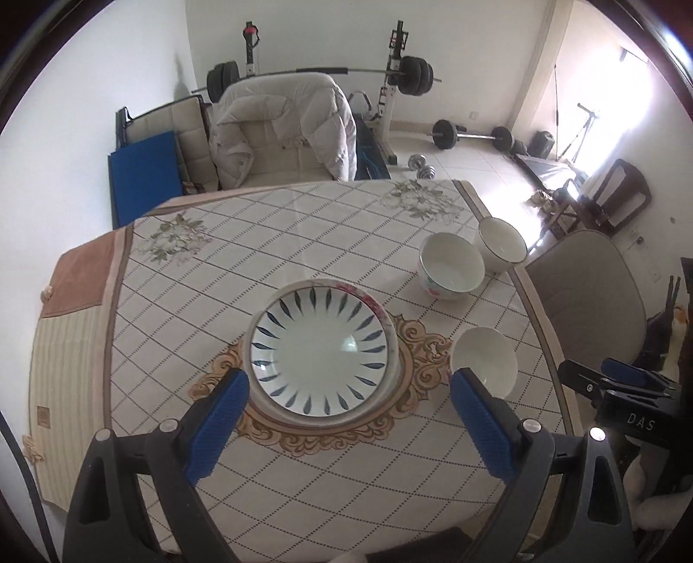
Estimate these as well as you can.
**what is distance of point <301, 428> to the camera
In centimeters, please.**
32.2 cm.

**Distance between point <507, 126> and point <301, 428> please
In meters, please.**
3.208 m.

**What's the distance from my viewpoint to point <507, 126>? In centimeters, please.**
207.0 cm.

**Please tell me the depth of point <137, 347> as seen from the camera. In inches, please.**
13.7 in.

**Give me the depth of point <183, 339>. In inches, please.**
14.4 in.

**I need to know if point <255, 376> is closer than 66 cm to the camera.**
Yes.

